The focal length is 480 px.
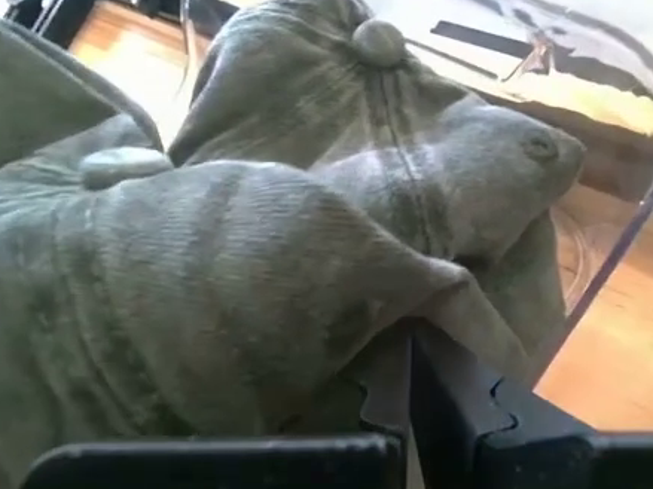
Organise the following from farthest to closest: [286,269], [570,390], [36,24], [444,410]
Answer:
1. [36,24]
2. [570,390]
3. [286,269]
4. [444,410]

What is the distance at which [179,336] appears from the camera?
98 millimetres

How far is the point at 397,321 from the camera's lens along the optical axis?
0.098 metres

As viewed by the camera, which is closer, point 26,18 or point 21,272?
point 21,272

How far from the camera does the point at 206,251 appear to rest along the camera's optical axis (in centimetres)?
9.9

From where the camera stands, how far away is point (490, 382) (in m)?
0.070

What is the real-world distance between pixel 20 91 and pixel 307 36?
90 mm

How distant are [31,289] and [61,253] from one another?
10mm

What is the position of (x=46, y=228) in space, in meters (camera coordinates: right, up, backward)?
(-0.063, 0.004, -0.114)

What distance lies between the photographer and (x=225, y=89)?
0.474 feet

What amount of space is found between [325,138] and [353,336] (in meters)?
0.066

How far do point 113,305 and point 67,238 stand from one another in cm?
2.1

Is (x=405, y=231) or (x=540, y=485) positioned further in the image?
(x=405, y=231)

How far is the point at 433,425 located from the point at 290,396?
0.033m

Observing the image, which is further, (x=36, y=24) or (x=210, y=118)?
(x=36, y=24)

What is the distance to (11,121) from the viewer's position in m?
0.156

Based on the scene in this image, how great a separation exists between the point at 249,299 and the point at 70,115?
0.102 meters

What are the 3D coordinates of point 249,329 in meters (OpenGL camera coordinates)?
(-0.015, -0.017, -0.096)

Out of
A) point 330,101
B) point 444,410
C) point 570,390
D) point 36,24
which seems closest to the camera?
point 444,410

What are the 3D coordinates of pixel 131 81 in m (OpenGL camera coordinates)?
(-0.141, 0.119, -0.365)

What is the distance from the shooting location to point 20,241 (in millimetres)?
114

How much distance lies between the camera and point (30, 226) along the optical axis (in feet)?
0.378

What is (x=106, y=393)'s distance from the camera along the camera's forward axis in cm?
10.3
